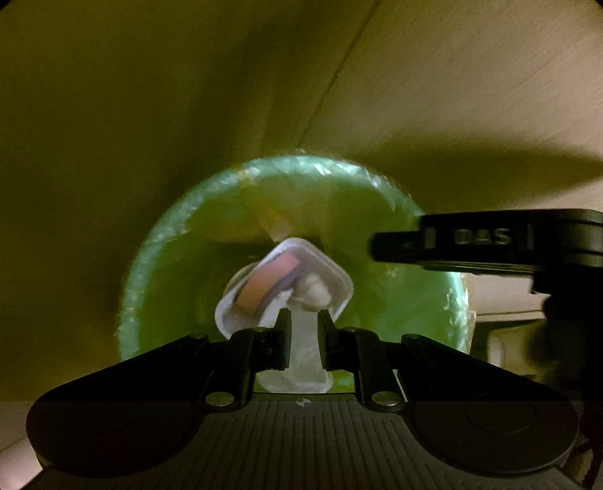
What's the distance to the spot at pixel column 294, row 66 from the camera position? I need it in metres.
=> 0.167 metres.
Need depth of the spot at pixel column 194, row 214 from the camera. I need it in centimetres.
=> 21.6 centimetres.
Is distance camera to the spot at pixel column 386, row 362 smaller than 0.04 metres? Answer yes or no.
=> No.
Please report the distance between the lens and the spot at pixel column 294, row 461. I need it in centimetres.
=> 4.2 centimetres.
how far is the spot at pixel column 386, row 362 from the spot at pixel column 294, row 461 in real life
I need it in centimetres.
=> 4.7 centimetres.
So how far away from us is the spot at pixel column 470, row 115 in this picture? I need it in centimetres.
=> 15.3 centimetres.
